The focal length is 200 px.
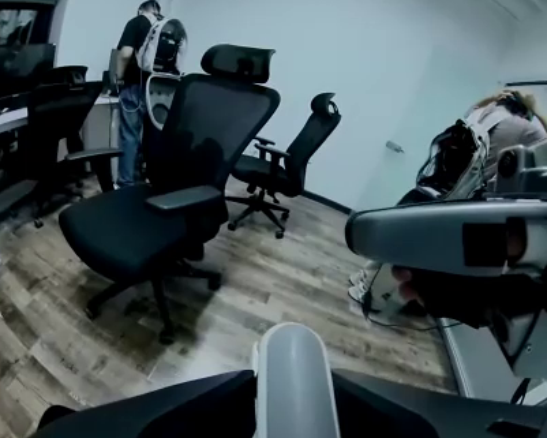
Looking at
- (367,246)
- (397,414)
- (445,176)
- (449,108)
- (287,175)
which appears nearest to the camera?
(397,414)

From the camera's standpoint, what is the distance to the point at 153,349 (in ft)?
2.249

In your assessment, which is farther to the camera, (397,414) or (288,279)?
(288,279)

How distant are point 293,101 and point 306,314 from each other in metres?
2.265

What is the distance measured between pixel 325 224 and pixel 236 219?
40.50 inches

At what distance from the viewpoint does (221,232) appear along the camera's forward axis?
154.7 centimetres

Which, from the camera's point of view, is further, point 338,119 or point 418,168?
point 418,168

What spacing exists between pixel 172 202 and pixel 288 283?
0.959 metres

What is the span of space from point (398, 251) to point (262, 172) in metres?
1.452

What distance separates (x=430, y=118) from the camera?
1911 millimetres

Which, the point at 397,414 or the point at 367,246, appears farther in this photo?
the point at 367,246

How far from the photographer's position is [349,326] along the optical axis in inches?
42.03

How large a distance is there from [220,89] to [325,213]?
188.5 centimetres

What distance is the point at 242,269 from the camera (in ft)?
4.150

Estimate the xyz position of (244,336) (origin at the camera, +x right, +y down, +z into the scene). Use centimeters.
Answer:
(-14.5, 54.6, 86.2)

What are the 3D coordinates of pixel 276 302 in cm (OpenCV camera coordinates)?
(1.1, 47.1, 110.3)

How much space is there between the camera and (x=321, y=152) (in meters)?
2.471

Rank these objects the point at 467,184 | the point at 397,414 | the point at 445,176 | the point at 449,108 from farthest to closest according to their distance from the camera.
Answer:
1. the point at 449,108
2. the point at 445,176
3. the point at 467,184
4. the point at 397,414

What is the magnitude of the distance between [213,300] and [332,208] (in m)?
2.116

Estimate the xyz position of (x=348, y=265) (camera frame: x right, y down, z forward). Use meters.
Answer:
(0.639, 0.379, 1.646)

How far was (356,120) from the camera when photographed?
7.263 feet

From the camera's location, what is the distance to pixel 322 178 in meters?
2.595

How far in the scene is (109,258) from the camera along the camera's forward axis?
0.520 meters
